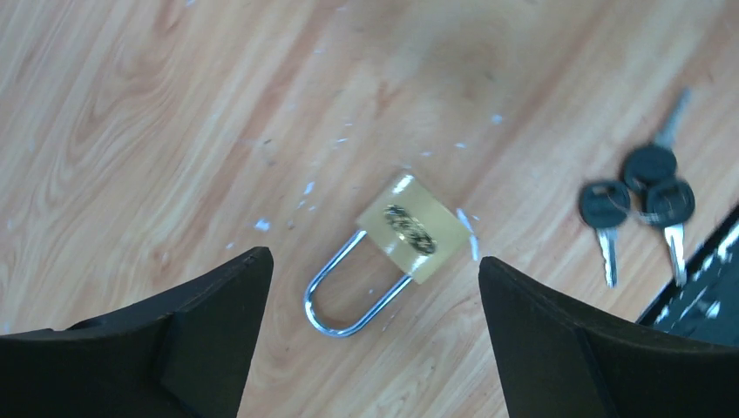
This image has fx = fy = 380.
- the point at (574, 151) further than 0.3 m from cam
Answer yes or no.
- no
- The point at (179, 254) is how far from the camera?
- 0.267 m
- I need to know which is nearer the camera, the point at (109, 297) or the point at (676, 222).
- the point at (676, 222)
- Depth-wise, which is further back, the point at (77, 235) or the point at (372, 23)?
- the point at (77, 235)
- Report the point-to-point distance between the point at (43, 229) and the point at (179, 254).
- 0.116 m
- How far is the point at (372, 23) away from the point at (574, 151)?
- 0.146 m
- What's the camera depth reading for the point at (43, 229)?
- 0.284 m
